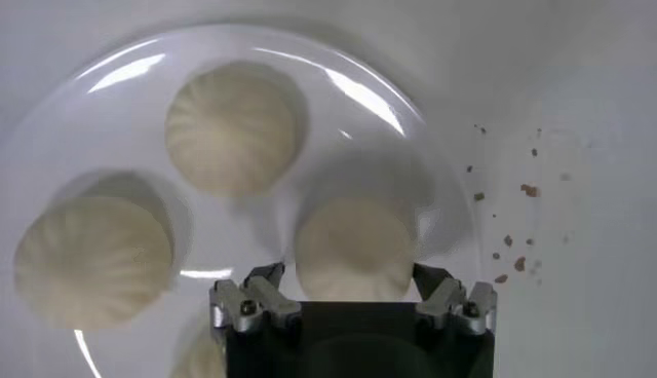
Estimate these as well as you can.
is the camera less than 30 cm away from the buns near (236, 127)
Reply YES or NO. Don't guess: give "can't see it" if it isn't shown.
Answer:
YES
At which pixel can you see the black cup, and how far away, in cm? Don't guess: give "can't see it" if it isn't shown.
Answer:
can't see it
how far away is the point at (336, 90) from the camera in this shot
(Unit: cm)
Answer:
22.1 cm
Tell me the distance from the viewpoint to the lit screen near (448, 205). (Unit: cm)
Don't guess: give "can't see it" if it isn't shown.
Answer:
can't see it
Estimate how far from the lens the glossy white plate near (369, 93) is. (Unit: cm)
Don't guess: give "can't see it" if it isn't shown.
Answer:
22.3 cm
